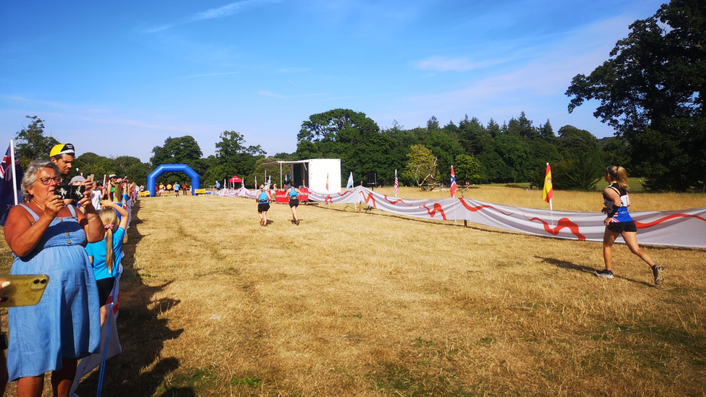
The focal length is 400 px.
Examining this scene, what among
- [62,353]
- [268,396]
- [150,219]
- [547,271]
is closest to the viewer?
[62,353]

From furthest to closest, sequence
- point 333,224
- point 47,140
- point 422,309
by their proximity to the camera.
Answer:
1. point 47,140
2. point 333,224
3. point 422,309

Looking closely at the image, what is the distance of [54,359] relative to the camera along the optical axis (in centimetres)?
239

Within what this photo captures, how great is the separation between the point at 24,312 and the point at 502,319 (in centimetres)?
461

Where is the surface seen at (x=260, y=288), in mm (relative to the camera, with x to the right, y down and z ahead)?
(-1504, 1474, 6457)

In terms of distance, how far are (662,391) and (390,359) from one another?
7.31 ft

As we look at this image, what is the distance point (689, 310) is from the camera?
4.93m

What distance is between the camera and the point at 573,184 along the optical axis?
120ft

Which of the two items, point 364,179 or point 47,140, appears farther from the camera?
point 364,179

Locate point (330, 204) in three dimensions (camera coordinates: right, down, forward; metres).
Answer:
(-1.46, 0.37, 25.30)

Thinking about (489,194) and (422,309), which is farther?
(489,194)

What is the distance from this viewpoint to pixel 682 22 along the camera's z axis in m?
28.9

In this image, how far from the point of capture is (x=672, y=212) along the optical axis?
8633 mm

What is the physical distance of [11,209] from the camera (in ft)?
8.01

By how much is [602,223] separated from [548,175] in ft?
7.99

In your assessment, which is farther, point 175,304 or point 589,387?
point 175,304

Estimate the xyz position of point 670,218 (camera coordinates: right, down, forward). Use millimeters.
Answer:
(6934, 427, 8656)

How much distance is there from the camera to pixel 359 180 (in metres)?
64.5

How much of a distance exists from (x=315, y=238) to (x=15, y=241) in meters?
9.28

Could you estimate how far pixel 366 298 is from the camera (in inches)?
230

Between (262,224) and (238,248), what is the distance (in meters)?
4.70

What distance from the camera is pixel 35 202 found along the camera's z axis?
2574 mm

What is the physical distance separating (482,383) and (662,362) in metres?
1.77
